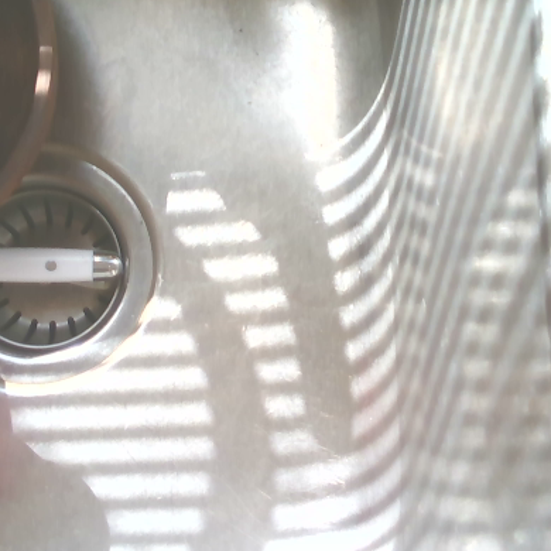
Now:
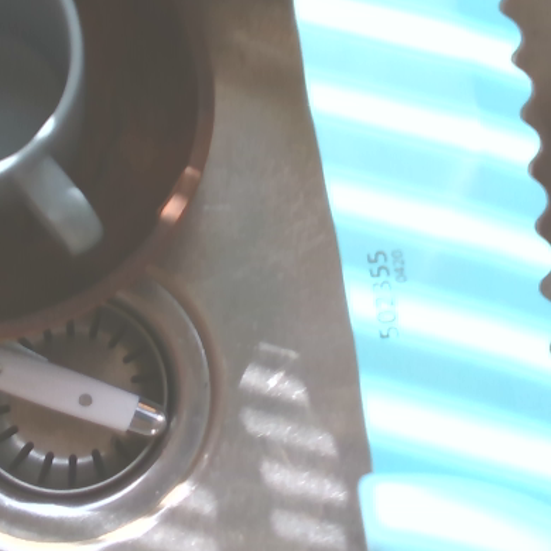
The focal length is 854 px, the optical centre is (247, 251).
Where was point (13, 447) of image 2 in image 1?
[22, 326]
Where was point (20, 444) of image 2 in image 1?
[27, 322]
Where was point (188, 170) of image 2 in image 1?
[42, 48]
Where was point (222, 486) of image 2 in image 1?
[179, 293]
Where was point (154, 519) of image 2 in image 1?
[137, 335]
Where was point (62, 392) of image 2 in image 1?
[31, 265]
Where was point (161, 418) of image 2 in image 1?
[117, 261]
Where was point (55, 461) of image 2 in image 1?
[58, 325]
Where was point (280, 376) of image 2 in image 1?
[196, 194]
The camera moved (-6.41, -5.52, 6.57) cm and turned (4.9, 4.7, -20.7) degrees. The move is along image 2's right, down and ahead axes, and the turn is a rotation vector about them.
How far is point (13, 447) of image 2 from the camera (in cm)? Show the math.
In image 1: (22, 326)
Lens distortion: small
Without the rotation = (22, 326) rotated by (-4.9, -4.7, 20.7) degrees = (-81, 301)
Parallax in y = 301 − 447 = -146 px
Pixels from centre = 301 − 251 = 50 px
Depth = (focal length × move down − pixels from centre × move ahead) ÷ parallax = (854 × (-5.52) − 50 × 6.57) ÷ (-146) = (-4714.08 − 328.5) ÷ (-146) = -5042.58 ÷ (-146) = 34.5 cm
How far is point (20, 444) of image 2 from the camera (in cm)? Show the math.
In image 1: (27, 322)
Lens distortion: small
Without the rotation = (27, 322) rotated by (-4.9, -4.7, 20.7) degrees = (-75, 299)
Parallax in y = 299 − 444 = -145 px
Pixels from centre = 299 − 251 = 48 px
Depth = (focal length × move down − pixels from centre × move ahead) ÷ parallax = (854 × (-5.52) − 48 × 6.57) ÷ (-145) = (-4714.08 − 315.36) ÷ (-145) = -5029.44 ÷ (-145) = 34.7 cm
